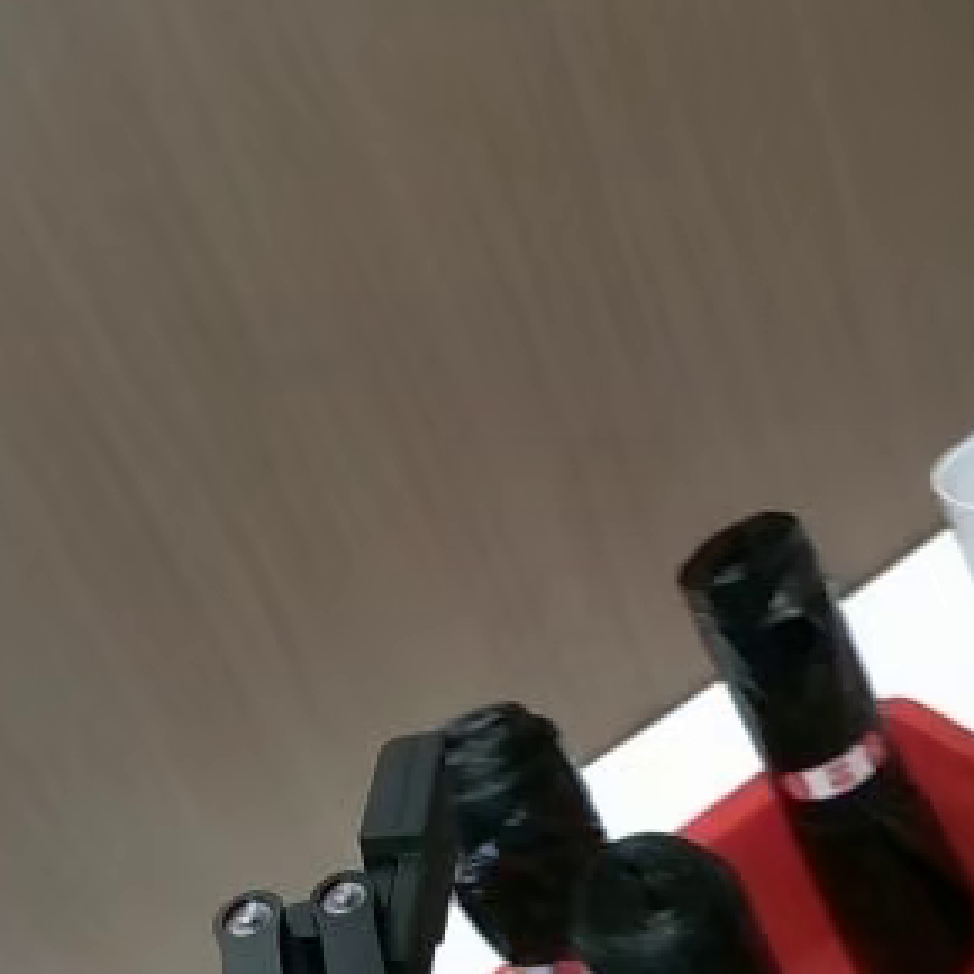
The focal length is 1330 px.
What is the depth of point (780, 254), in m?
0.624
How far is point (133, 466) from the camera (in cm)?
49.1
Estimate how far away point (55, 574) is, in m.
0.482
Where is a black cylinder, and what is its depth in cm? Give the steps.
Position in the image: (904, 911)
Edges: (776, 784), (884, 735)
Apparent size = sqrt((884 - 776)**2 + (784 - 735)**2) = 119 px
Actual size ~ 3.6 cm
Distance from the camera = focal length * actual size / apparent size = 1330 * 3.6 / 119 = 40.2 cm
